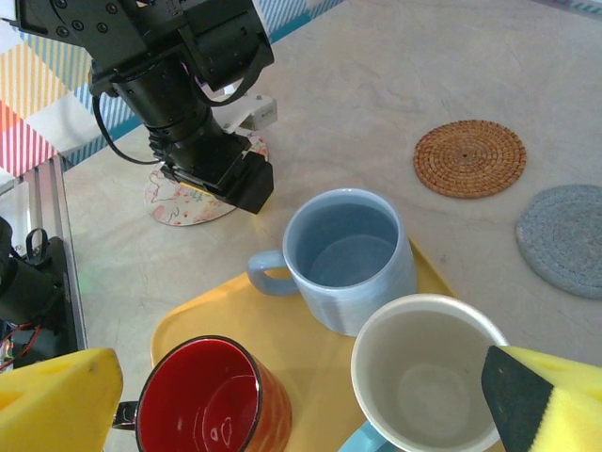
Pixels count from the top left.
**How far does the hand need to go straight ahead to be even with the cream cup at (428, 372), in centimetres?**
The cream cup at (428, 372): 13.2 cm.

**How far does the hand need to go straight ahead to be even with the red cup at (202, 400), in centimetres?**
The red cup at (202, 400): 13.9 cm.

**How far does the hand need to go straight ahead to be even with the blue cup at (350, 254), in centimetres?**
The blue cup at (350, 254): 23.5 cm.

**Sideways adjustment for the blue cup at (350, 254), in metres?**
0.048 m to the right, more or less.

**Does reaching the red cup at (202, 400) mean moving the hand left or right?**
Left.

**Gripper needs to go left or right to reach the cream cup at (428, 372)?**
Should be right.

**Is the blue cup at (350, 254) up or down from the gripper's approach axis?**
It's down in the gripper's frame.

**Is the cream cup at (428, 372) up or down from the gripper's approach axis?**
Shift down.

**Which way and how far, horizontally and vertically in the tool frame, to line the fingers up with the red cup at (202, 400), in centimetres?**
Go 7.9 cm to the left and 18.7 cm down.

